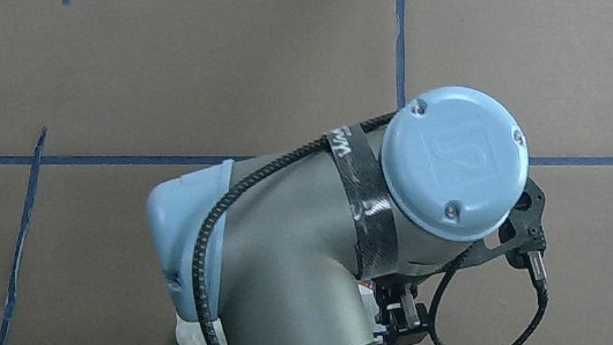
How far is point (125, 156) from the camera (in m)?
0.90
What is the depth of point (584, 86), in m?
0.94
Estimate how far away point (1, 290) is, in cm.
83.9
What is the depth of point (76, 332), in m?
0.82
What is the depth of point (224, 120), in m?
0.92
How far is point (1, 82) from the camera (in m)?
0.93
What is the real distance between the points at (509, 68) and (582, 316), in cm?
30.6
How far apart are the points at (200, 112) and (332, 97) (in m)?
0.15
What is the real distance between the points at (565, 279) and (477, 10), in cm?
35.2
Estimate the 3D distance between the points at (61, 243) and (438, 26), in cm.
49.2
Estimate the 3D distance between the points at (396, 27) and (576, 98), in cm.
22.9
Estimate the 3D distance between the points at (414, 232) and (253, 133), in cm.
53.0
